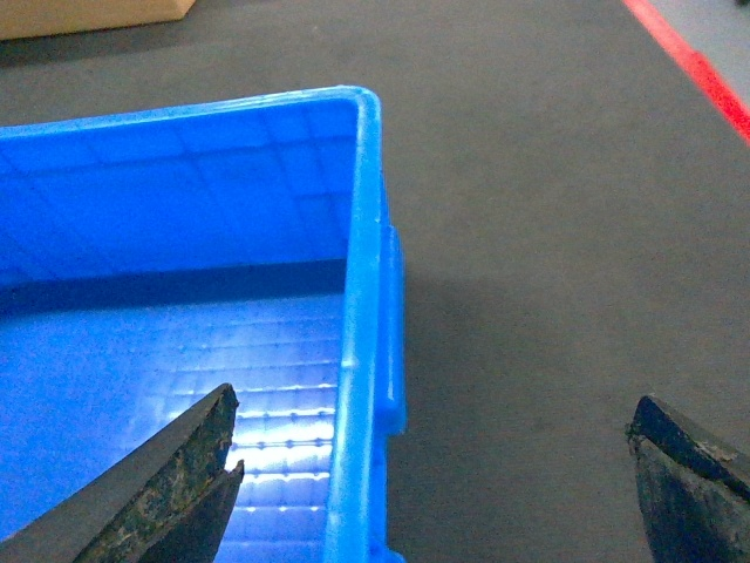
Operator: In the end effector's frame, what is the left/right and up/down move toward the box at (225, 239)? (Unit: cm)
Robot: left 14.8 cm and down 9.1 cm
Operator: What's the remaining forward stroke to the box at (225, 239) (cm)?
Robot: 28.6 cm
